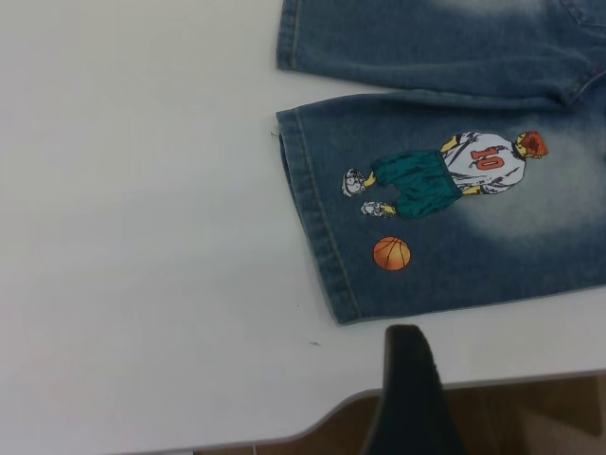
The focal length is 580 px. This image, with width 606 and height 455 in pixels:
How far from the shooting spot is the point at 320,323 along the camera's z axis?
0.403 metres

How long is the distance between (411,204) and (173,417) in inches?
9.09

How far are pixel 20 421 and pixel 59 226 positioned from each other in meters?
0.147

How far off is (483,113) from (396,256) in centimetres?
15.9

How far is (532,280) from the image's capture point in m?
0.417

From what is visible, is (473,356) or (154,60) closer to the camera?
(473,356)

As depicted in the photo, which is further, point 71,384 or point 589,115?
point 589,115

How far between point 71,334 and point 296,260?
6.47 inches

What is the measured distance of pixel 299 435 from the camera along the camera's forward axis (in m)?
0.364

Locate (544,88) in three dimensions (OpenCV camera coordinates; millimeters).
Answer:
(196, -121, 488)

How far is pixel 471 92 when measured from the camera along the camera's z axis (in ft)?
1.633

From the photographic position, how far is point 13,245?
44.1cm

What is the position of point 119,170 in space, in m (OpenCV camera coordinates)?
(-0.155, -0.052, 0.476)

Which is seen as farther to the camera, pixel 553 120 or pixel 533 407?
pixel 553 120

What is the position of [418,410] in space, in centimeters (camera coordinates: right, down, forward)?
(1.7, 2.8, 9.2)

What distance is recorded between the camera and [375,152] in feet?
1.563

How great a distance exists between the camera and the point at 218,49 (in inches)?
21.56

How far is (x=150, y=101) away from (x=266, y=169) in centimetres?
13.0

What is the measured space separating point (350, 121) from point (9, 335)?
30.5 cm

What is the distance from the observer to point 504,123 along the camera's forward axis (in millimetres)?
489

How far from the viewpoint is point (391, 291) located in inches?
16.26
